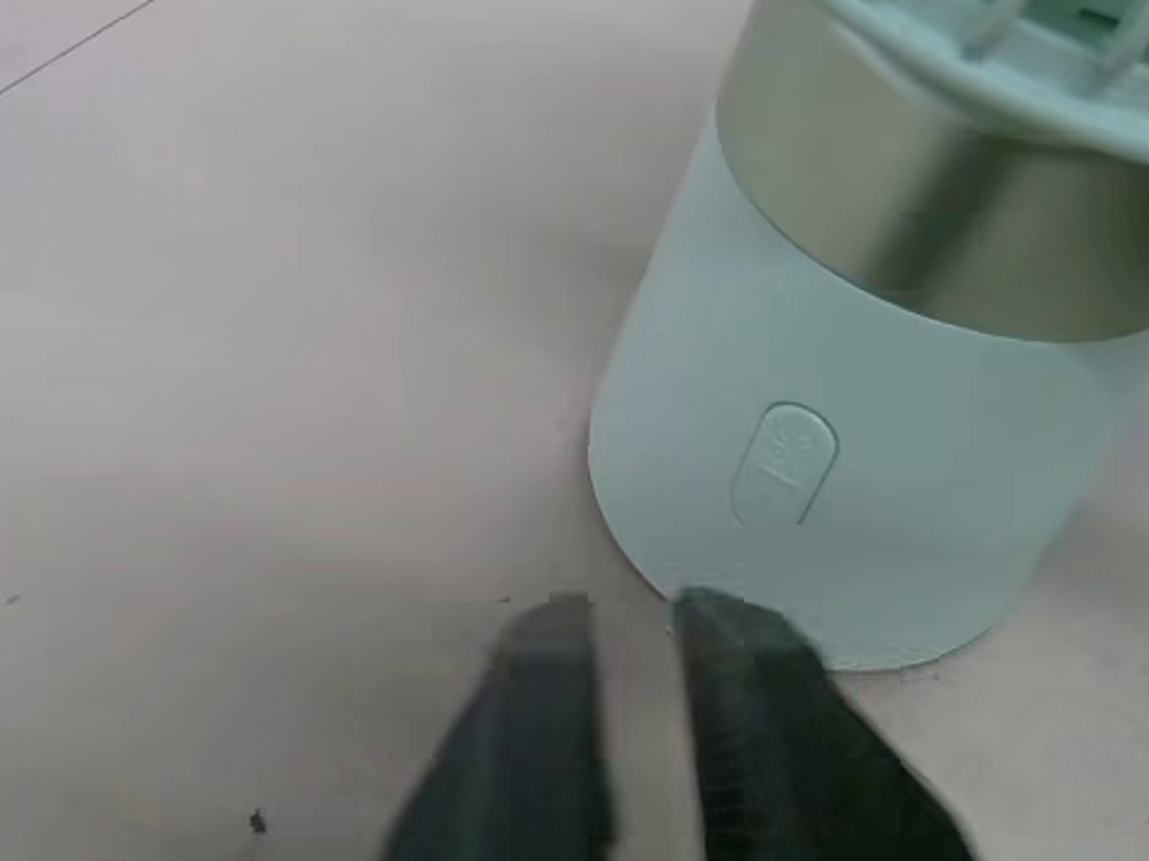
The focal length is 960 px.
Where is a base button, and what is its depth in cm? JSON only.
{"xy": [781, 464], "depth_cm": 12.0}
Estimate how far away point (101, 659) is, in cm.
13.1
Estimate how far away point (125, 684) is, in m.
0.13
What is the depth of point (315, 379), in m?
0.17
